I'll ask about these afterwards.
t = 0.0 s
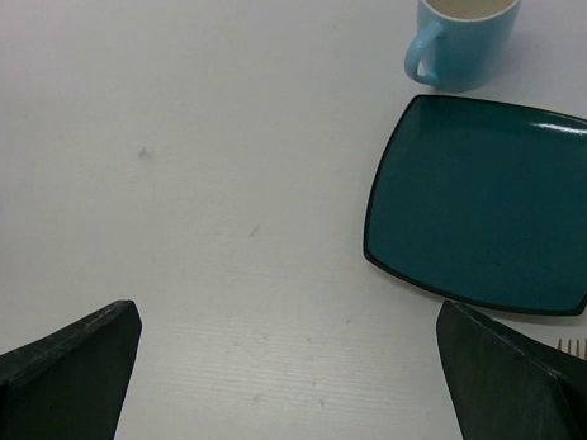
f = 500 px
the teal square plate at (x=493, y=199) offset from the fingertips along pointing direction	22 cm
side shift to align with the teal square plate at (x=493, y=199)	17 cm to the right
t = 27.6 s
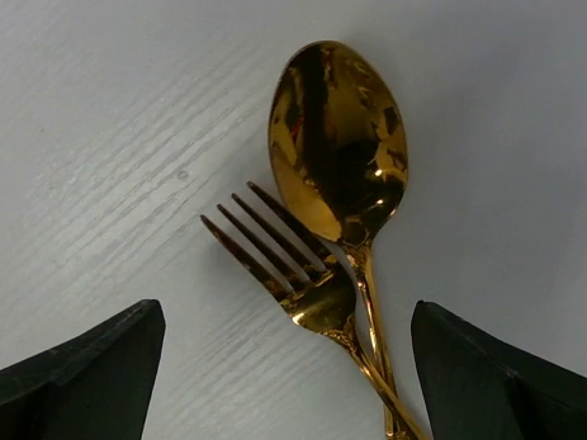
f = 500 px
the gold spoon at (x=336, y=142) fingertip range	5 cm
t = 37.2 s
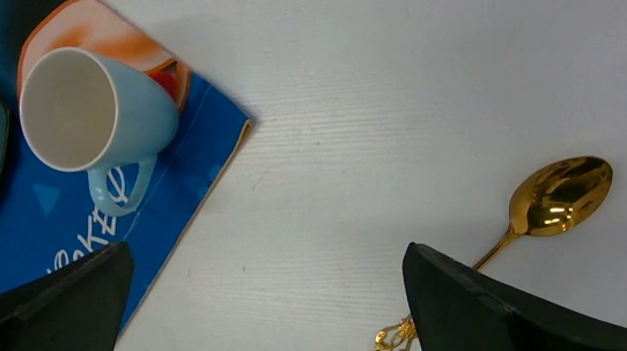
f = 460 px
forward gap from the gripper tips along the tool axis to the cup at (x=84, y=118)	18 cm
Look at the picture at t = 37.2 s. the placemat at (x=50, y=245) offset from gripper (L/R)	21 cm to the left
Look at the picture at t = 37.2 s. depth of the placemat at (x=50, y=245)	44 cm
